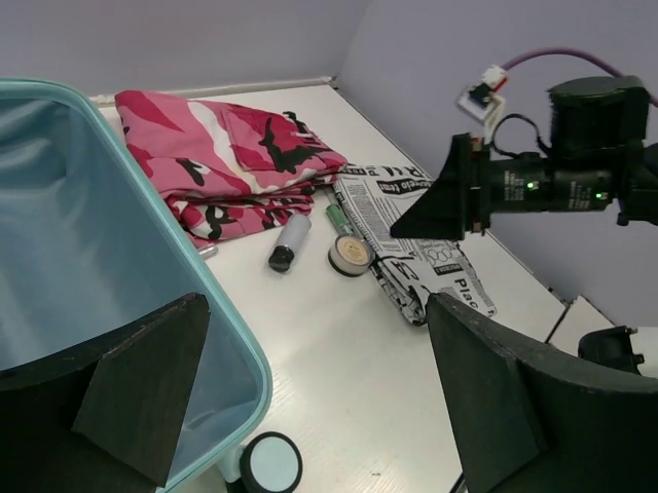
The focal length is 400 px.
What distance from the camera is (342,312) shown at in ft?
1.764

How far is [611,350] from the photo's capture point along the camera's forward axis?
49.0cm

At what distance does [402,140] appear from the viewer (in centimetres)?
93.0

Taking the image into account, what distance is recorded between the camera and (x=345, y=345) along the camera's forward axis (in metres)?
0.508

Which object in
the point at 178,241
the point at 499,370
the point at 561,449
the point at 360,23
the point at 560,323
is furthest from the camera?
the point at 360,23

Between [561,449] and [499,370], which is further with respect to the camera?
[499,370]

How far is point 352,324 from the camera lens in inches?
20.94

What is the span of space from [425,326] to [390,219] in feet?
0.609

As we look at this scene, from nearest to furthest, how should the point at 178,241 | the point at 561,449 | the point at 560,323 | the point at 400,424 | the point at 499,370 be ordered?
the point at 561,449 < the point at 499,370 < the point at 178,241 < the point at 400,424 < the point at 560,323

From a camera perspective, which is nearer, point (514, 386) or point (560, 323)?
point (514, 386)

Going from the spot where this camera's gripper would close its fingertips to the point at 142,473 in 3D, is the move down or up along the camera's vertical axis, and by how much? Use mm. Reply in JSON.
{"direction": "down", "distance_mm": 39}

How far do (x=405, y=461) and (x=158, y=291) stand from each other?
1.059ft

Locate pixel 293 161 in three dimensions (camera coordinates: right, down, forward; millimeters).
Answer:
(-59, -139, 619)

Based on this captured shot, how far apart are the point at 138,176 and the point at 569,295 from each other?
2.628 feet

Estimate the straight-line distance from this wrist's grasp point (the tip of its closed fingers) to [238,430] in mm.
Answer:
186

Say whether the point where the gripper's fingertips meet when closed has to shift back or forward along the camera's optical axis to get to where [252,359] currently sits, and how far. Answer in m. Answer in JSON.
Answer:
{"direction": "forward", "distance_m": 0.175}

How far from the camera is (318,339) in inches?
19.58

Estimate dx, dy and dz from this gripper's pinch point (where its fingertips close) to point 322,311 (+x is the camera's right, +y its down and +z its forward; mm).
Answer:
(-7, 61, 377)

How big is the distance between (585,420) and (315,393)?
42.2 cm

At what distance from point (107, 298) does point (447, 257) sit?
1.591 feet

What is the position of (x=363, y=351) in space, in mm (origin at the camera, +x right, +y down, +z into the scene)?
(40, 126, 511)

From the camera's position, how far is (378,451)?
1.438 ft

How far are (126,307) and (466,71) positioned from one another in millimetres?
731

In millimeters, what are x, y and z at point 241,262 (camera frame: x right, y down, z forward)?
(-118, 13, 523)

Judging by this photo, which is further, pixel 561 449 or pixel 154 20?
pixel 154 20

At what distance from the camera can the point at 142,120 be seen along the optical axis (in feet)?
1.791

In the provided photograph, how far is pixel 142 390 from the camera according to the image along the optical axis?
99 mm
